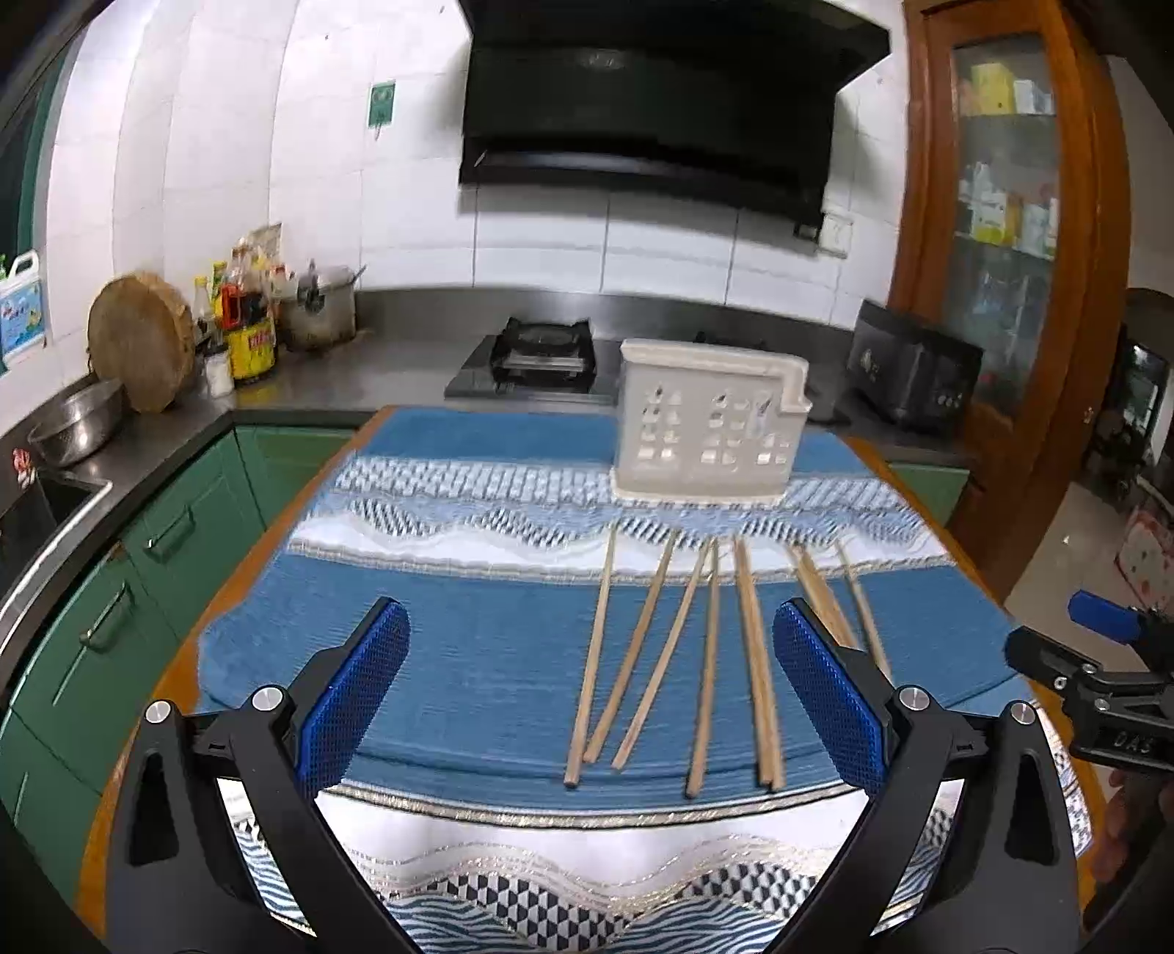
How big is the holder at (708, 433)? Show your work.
Real size ~ 15.9 cm
Opposite edges: (706, 504), (717, 346)
Size in pixels = sqrt((717 - 706)**2 + (504 - 346)**2) = 158 px
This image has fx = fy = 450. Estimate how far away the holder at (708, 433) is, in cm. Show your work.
Distance = focal length * real size / size in pixels = 450 * 15.9 / 158 = 45.3 cm
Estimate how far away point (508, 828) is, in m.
0.180
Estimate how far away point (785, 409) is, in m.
0.409
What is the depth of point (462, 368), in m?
0.823
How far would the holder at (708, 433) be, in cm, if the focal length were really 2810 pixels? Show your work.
Distance = focal length * real size / size in pixels = 2810 * 15.9 / 158 = 282.8 cm
